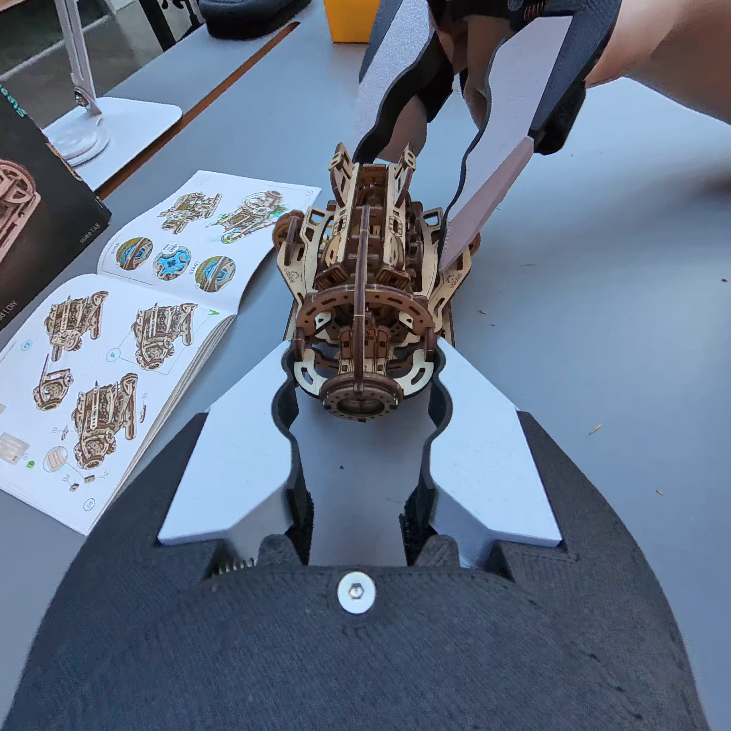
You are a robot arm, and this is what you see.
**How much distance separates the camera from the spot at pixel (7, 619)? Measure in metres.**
0.156

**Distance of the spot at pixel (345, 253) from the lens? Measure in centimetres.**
12.7

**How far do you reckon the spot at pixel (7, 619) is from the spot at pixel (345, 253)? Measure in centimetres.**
23.9

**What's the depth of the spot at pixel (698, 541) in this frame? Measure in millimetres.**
146

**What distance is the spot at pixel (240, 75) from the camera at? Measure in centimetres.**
43.6

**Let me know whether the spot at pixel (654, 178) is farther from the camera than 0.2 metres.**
Yes.

